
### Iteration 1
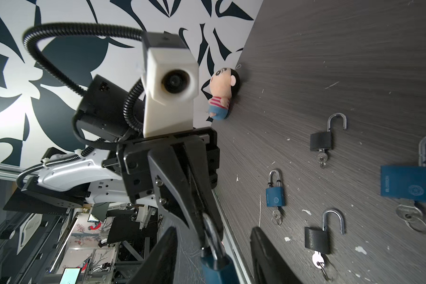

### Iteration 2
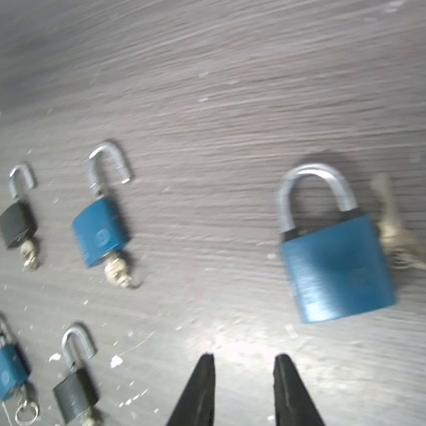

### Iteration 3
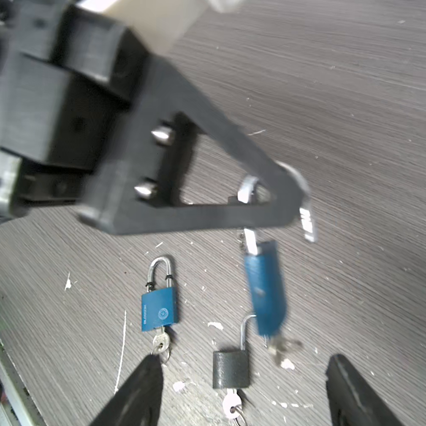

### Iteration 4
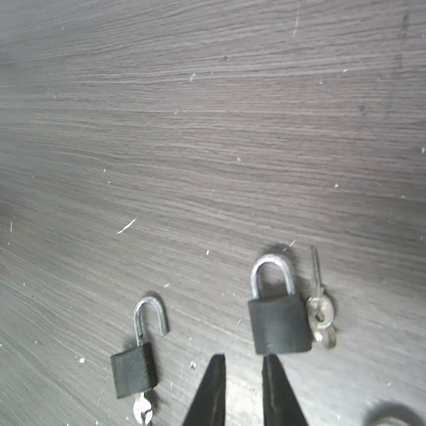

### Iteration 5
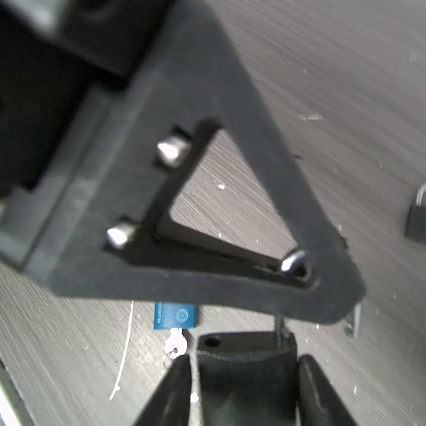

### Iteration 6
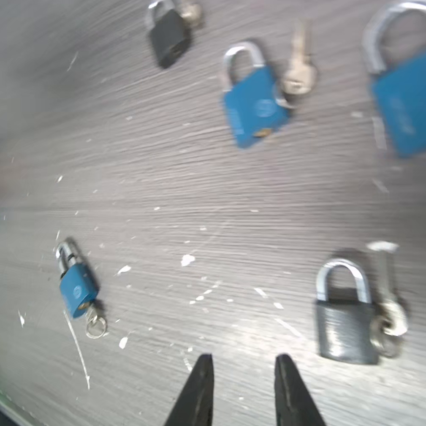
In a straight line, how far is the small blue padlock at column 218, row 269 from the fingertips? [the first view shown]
Straight-line range from the fingertips to the small blue padlock at column 218, row 269: 1.7 centimeters.
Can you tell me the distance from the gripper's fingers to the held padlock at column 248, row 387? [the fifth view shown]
The distance separating the held padlock at column 248, row 387 from the fingertips is 1.0 centimeters.
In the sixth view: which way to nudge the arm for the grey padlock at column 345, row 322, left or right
To line up with the grey padlock at column 345, row 322, the gripper must shift right.
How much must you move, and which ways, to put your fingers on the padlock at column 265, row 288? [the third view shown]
The end effector reaches the padlock at column 265, row 288 with its fingertips after moving 1.0 centimeters to the right, 0.1 centimeters up and 3.4 centimeters forward.
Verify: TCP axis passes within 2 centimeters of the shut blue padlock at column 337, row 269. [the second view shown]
No.
